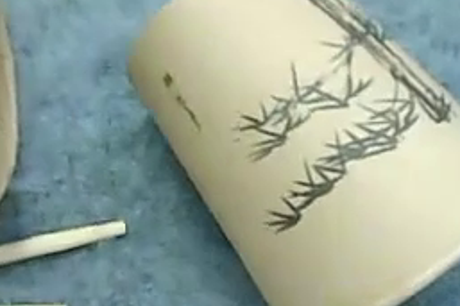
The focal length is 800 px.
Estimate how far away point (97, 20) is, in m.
0.241
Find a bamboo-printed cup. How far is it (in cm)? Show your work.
Location: (342, 142)
Edges: (208, 209), (409, 55)
Apparent size = sqrt((409 - 208)**2 + (209 - 55)**2) = 253 px
Real size ~ 5.9 cm
Depth = focal length * real size / apparent size = 800 * 5.9 / 253 = 18.7 cm
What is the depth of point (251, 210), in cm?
19.0
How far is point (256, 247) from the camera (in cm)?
19.3
